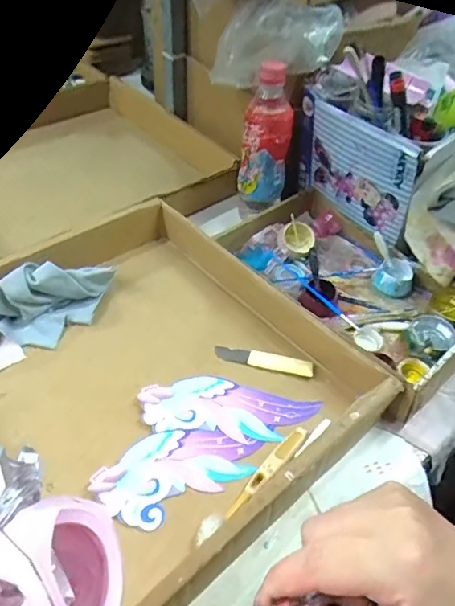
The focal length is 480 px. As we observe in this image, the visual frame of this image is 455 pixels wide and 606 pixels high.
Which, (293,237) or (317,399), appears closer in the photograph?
(317,399)

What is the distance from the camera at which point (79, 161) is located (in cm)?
74.4

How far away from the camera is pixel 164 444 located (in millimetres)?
434

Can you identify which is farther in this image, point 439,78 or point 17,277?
point 439,78

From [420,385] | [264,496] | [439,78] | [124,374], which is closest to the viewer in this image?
[264,496]

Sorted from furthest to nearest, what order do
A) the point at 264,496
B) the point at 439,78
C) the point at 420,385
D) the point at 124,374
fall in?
the point at 439,78, the point at 124,374, the point at 420,385, the point at 264,496

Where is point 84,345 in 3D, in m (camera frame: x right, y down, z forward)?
(-0.153, 0.045, 0.514)

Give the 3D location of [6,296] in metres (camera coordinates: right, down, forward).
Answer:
(-0.228, -0.006, 0.498)

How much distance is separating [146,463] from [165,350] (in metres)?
0.13

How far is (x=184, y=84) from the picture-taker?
74.3 centimetres

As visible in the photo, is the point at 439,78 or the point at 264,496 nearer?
the point at 264,496

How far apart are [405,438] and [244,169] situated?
14.65 inches

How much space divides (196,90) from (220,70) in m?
0.13

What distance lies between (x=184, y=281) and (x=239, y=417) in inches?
7.87

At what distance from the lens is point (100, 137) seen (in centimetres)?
77.5

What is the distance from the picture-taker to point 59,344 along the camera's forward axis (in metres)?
0.51

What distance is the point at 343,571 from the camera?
0.21 meters

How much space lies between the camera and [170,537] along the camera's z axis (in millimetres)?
389

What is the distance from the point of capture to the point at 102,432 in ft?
1.46

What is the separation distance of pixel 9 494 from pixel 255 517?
19.5cm

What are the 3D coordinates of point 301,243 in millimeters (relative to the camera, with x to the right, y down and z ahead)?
(97, -79, 640)

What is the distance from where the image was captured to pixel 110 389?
18.89 inches

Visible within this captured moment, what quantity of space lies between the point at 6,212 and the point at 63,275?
192mm
